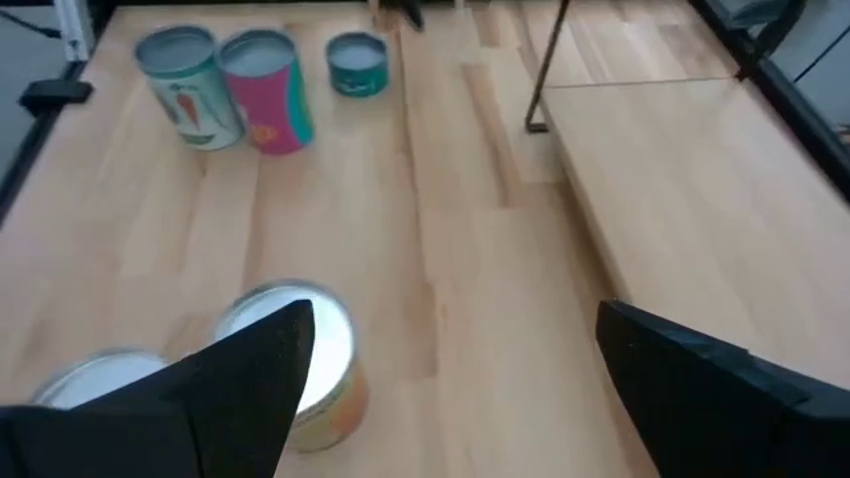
Prompt: Going to the silver-topped can seen at (332,405) after the black leg seen at (533,126), would the gripper head left or right?
Response: Left

Prompt: Held up as a printed transparency and seen from its reverse side, which side of the black leg seen at (533,126) would the silver-topped can seen at (332,405) be on, left or right?
Response: Right

Prompt: In a coordinate system for this image where y increases upward, would the silver-topped can seen at (332,405) get a lower y value than the black leg seen at (533,126)?
Response: Yes

Prompt: In a NumPy image array indexed as img[row, col] with row 0 at the top, is the row index of the silver-topped can seen at (332,405) smaller than that of the black leg seen at (533,126)?
Response: No

Prompt: Should the photographer's focus distance for the black leg seen at (533,126) be set nearer or farther compared with that for the silver-topped can seen at (332,405)?
Response: Farther

